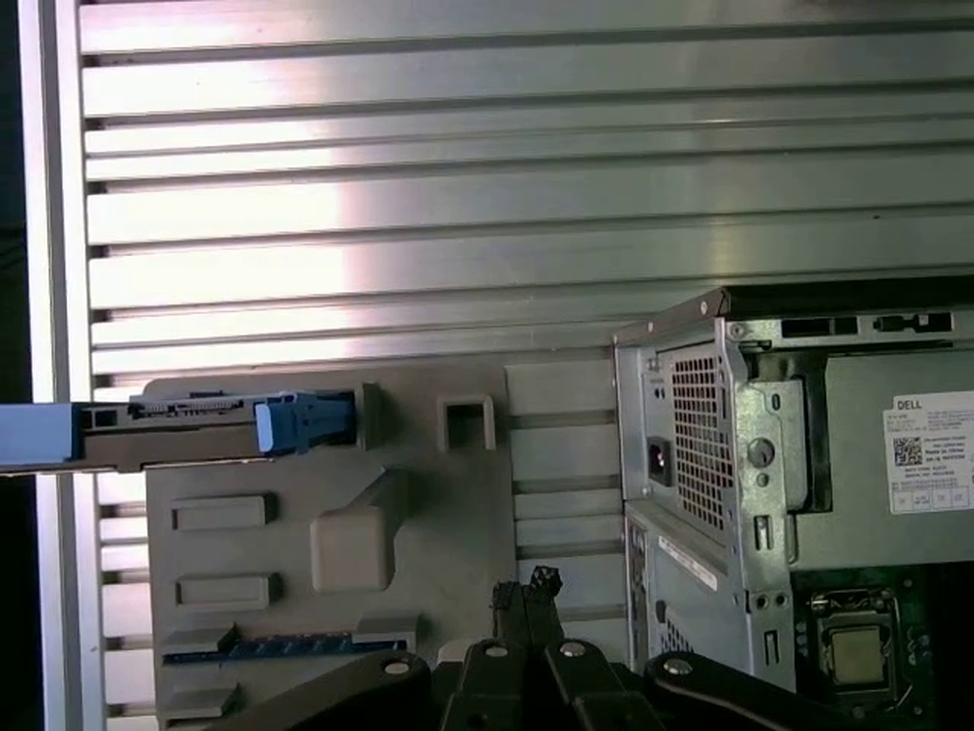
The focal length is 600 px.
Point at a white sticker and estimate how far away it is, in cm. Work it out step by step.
Pixel: (929, 427)
Endpoints: (927, 395), (934, 510)
Span in the image = √((934 - 927)² + (510 - 395)²) = 115 px
Actual span ≈ 4.2 cm
Distance = focal length · actual span / span in the image = 600 · 4.2 / 115 = 21.9 cm
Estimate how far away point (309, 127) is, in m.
0.372
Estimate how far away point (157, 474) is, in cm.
35.6
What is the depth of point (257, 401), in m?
0.215
